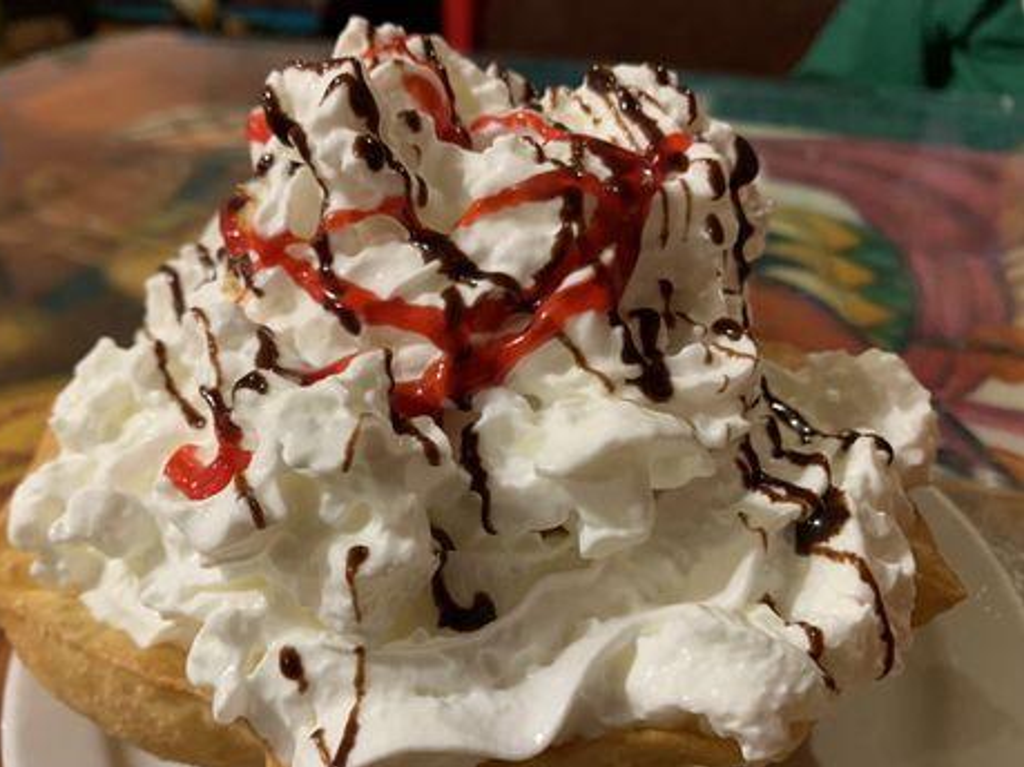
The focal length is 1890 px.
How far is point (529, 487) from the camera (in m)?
0.262
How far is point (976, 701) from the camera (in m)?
0.286
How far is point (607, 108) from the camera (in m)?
0.304
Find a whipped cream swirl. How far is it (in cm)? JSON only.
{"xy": [478, 442], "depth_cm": 26.7}
